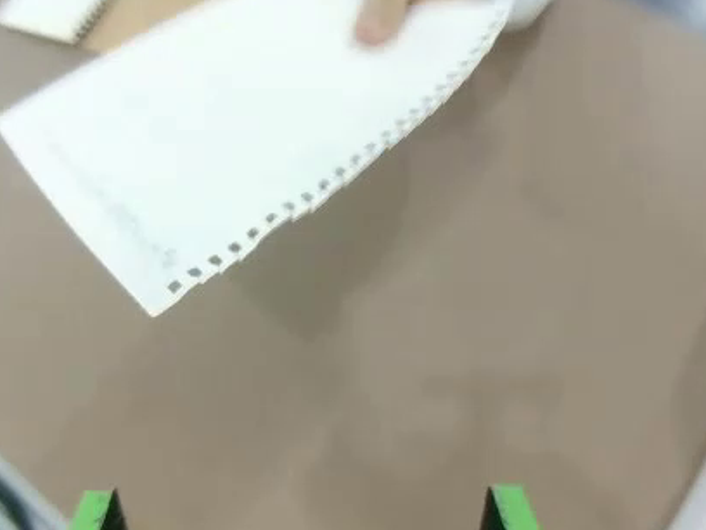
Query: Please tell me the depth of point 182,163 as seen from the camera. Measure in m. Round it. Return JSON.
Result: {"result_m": 0.24}
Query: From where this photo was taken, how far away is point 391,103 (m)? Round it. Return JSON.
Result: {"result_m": 0.26}
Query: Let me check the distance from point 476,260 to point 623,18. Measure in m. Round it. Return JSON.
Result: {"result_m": 0.24}
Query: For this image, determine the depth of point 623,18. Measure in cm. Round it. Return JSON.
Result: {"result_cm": 45}
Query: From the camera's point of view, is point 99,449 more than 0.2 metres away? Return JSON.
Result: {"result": true}
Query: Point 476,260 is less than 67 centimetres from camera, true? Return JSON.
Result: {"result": true}
